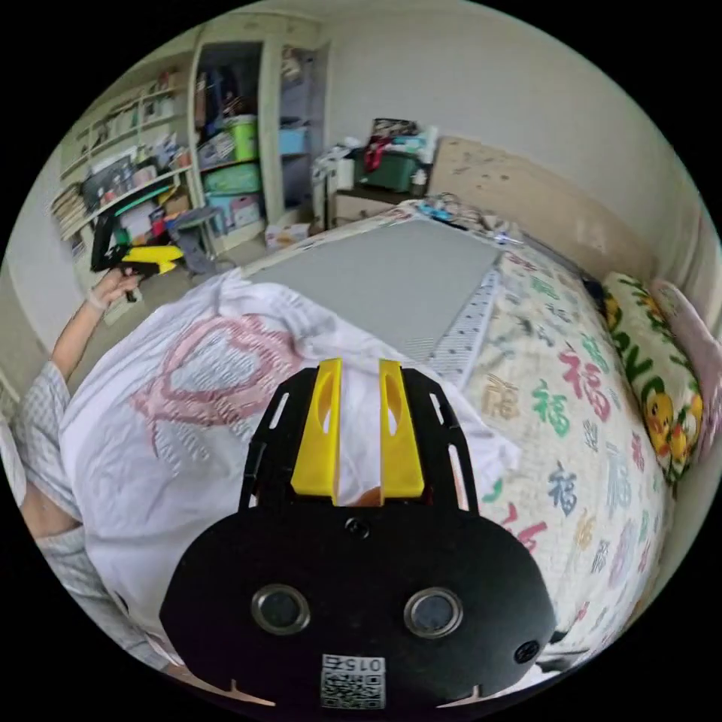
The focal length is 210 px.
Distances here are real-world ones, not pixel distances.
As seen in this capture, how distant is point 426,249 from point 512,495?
0.79 m

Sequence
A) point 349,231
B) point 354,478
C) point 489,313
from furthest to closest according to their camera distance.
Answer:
point 349,231 > point 489,313 > point 354,478

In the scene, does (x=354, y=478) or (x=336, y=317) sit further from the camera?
(x=336, y=317)

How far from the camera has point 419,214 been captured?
3.569 ft

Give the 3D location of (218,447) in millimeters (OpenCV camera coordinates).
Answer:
(-193, 107, 240)

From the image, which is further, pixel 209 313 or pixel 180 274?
pixel 180 274

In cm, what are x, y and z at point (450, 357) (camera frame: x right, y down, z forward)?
(16.5, -1.8, 38.1)

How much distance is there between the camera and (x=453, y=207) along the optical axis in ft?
3.62

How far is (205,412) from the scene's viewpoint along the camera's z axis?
10.43 inches

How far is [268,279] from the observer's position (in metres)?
0.50

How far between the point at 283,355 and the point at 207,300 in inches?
11.82

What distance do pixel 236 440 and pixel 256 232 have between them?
8.121 feet

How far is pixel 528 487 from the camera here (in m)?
0.24

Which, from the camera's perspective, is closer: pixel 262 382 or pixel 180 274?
pixel 262 382

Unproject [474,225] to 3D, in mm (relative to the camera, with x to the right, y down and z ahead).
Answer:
(708, -887, 1055)

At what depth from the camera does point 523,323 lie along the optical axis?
492 millimetres

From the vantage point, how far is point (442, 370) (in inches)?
14.20

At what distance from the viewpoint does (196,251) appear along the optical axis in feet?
4.26

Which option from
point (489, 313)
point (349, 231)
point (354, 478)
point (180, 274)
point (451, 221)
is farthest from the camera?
point (180, 274)

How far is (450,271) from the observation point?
611mm

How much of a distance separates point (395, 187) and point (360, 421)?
5.989 ft

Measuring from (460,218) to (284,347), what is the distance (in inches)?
54.50

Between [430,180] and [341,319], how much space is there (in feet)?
5.98
